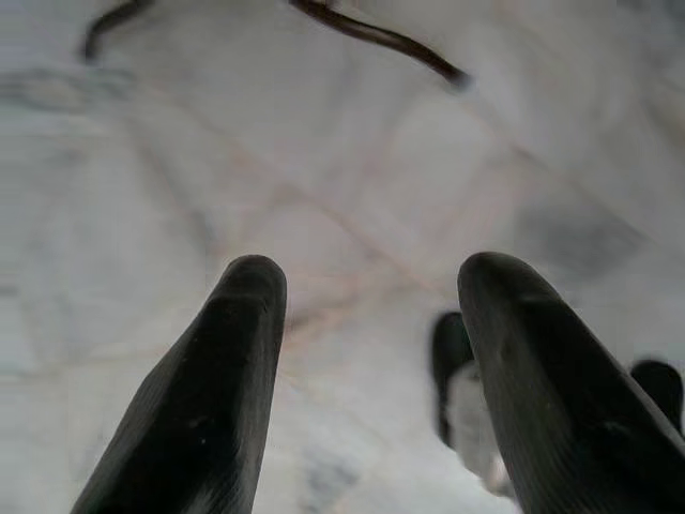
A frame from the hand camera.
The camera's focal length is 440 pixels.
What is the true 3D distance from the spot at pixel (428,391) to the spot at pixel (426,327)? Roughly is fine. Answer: 9 cm
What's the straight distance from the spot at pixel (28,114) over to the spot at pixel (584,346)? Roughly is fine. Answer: 101 cm
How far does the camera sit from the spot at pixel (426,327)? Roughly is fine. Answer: 64 cm
